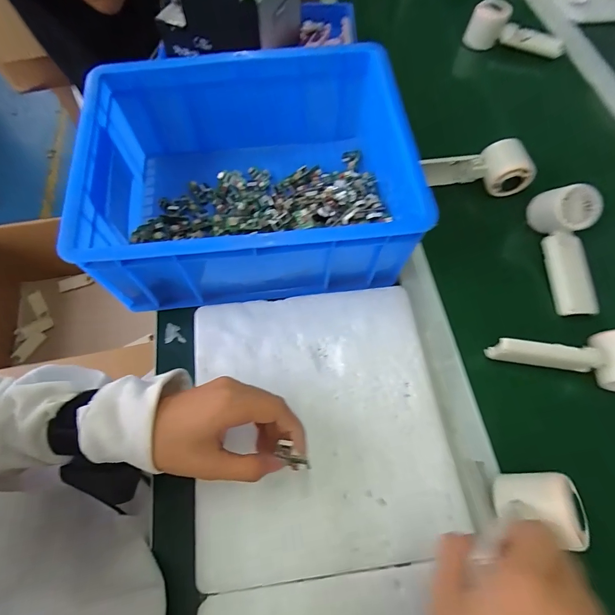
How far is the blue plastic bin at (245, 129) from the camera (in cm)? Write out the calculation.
Opposite edges: (56, 246), (438, 209)
True size: about 45.2 cm
Size in the image = sqrt((438 - 56)^2 + (246 - 209)^2) = 384 px
Focal length: about 360 px
Depth = focal length * true size / size in the image = 360 * 45.2 / 384 = 42.4 cm
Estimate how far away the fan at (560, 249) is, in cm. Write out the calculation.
Opposite edges: (566, 185), (566, 316)
True size: about 16.2 cm
Size in the image = 316 - 185 = 131 px
Depth = focal length * true size / size in the image = 360 * 16.2 / 131 = 44.5 cm
